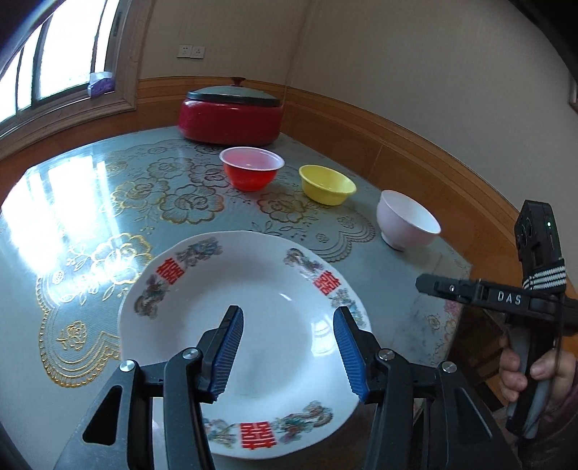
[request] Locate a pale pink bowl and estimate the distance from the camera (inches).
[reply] [406, 224], 12.1 inches
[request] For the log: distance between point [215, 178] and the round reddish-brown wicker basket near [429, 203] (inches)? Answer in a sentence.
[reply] I don't see the round reddish-brown wicker basket anywhere in the frame.
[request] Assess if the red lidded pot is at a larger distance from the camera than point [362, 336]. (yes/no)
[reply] Yes.
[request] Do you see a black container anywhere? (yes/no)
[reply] No.
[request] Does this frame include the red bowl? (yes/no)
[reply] Yes.
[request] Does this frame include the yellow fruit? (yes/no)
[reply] No.
